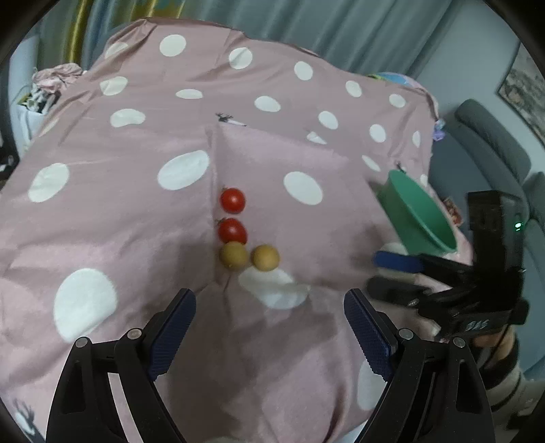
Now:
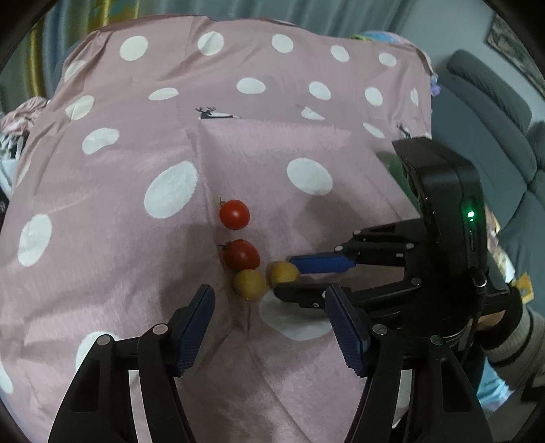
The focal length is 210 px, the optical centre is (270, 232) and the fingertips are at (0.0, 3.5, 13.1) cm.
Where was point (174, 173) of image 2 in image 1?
[189, 157]
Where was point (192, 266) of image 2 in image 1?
[188, 230]
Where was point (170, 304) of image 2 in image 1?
[162, 257]
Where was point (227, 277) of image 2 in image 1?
[217, 244]
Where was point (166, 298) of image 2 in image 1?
[160, 250]
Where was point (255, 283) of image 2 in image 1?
[240, 254]
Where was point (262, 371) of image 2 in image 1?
[232, 321]
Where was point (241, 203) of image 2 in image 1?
[240, 193]
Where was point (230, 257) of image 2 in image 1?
[222, 230]
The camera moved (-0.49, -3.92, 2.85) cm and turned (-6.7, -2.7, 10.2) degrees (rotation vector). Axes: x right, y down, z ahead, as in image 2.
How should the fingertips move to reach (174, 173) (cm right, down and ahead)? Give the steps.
Match in image 1: (189, 157)
Lens distortion: noticeable, but triangulation still works here
With the camera's turn undone = (189, 157) rotated by (6.7, 2.7, -10.2) degrees = (182, 145)
Parallax in y = 145 − 173 = -28 px
Pixels from centre = 145 − 232 = -87 px
Depth = (focal length × move down − pixels from centre × move ahead) ÷ parallax = (210 × (-3.92) − (-87) × 2.85) ÷ (-28) = (-823.2 − (-247.95)) ÷ (-28) = -575.25 ÷ (-28) = 20.5 cm
Right of the camera ≈ -10.4 cm
Down from the camera ≈ -6.5 cm
From the fingertips = (right, down, depth) − fingertips = (-10.4, -6.5, 20.5) − (0.0, 3.5, 13.1) = (-10.4, -10.0, 7.4) cm
Would closing now pinch that exact spot? no
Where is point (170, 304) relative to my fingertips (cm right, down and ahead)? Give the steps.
Match in image 1: (162, 257)
Lens distortion: too large to triangulate
Depth ≈ 14.2 cm
Right of the camera ≈ -7.7 cm
Down from the camera ≈ 5.5 cm
From the fingertips = (right, down, depth) − fingertips = (-7.7, 5.5, 14.2) − (0.0, 3.5, 13.1) = (-7.7, 2.0, 1.1) cm
Would closing now pinch that exact spot? no
